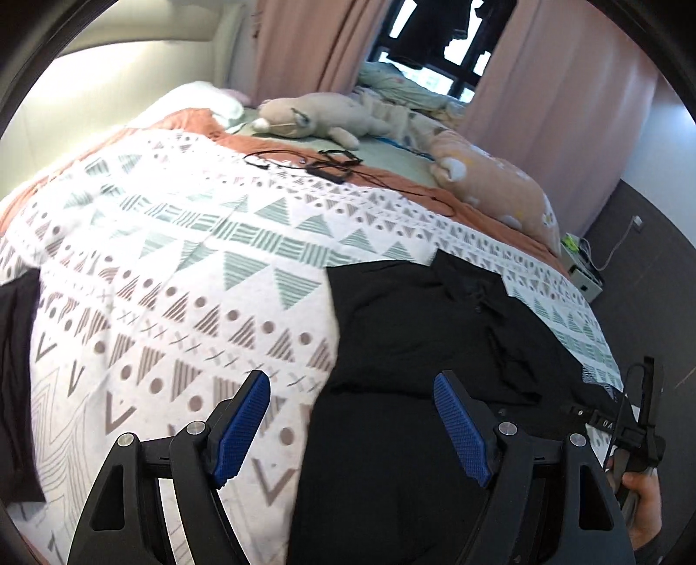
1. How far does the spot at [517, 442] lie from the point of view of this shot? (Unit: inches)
2.4
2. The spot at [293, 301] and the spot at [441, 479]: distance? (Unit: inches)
10.6
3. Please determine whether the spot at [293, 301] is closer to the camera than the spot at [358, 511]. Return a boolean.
False
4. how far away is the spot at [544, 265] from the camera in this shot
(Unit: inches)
27.8
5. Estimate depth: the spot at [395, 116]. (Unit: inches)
46.0
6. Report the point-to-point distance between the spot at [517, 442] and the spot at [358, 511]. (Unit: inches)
7.1
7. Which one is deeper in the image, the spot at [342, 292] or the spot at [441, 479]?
spot at [342, 292]
